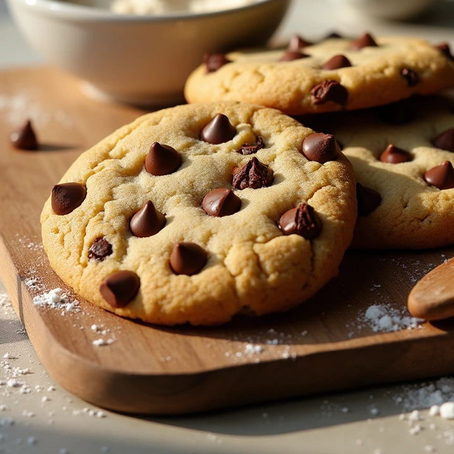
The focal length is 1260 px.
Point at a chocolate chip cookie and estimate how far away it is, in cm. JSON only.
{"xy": [202, 216], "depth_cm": 34.1}
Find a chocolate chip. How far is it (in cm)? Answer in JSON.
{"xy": [301, 221], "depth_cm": 33.4}
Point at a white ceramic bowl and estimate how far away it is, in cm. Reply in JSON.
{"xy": [143, 39], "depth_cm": 42.4}
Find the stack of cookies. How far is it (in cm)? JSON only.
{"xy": [282, 181], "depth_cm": 35.1}
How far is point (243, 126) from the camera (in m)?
0.37
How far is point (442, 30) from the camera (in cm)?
55.2
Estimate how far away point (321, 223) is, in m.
0.34
